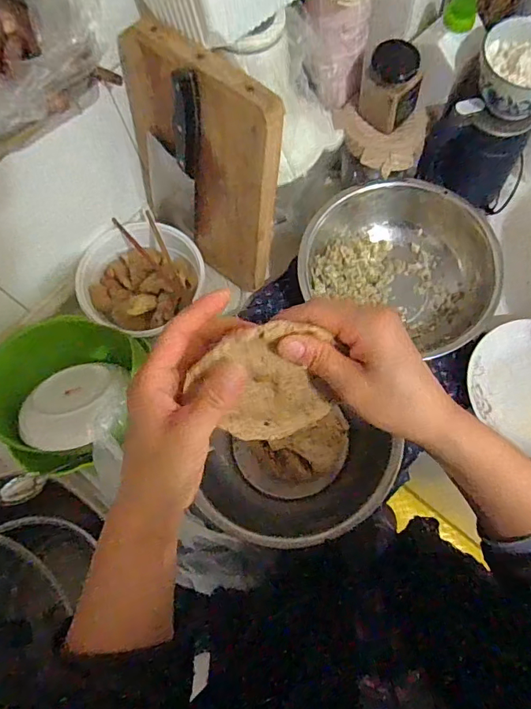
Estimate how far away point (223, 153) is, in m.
0.560
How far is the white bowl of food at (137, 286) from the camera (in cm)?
67.0
